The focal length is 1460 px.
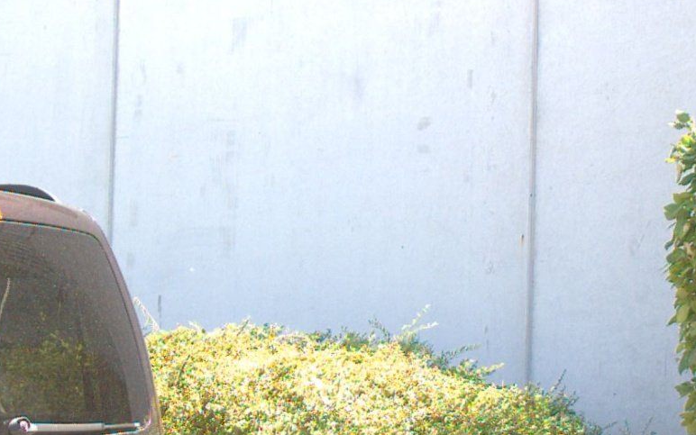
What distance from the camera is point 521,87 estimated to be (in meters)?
7.51

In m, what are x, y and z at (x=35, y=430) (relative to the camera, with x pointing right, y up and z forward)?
(-0.83, -0.54, 3.83)

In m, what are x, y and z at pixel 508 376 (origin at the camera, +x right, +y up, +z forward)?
(0.82, -0.78, 7.44)

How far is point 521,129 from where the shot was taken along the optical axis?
7.48m

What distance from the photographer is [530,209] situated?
24.3 ft

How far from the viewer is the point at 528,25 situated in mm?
7561

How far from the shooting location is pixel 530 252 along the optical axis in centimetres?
740

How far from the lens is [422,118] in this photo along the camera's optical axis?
7.83 meters

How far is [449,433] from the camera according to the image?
5.19 meters

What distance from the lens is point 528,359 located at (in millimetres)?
7403

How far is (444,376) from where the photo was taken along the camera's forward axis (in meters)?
6.63

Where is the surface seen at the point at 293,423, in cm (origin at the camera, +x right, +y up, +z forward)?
(-19, -69, 510)
